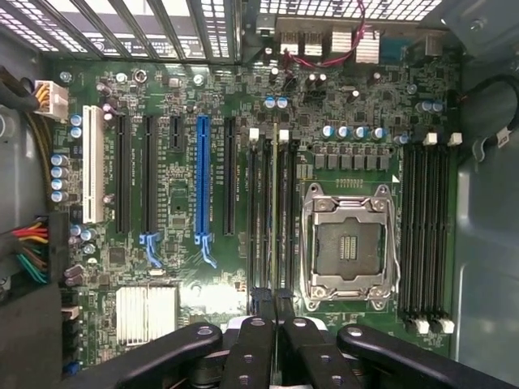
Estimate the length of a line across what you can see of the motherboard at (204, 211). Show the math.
Real size ≈ 30.6 cm
Endpoints: (70, 214), (454, 207)
Apparent size = sqrt((454 - 70)^2 + (214 - 207)^2) = 384 px
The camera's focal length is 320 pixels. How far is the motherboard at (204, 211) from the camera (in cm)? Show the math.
Distance from the camera = focal length * real size / apparent size = 320 * 30.6 / 384 = 25.5 cm
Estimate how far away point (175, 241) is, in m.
0.252
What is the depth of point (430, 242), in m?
0.259
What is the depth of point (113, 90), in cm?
24.5
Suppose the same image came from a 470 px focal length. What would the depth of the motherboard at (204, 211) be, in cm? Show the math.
Distance from the camera = focal length * real size / apparent size = 470 * 30.6 / 384 = 37.5 cm
